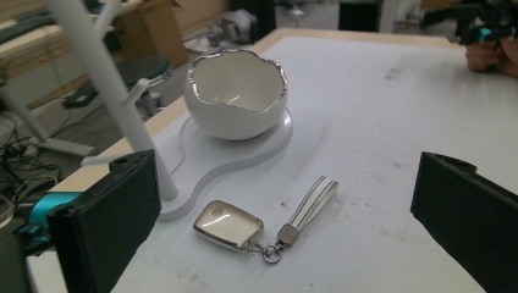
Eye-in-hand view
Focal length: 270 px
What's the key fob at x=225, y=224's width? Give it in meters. 0.040 m
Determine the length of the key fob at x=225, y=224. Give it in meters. 0.063 m
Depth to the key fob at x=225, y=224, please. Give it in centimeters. 26.2 cm
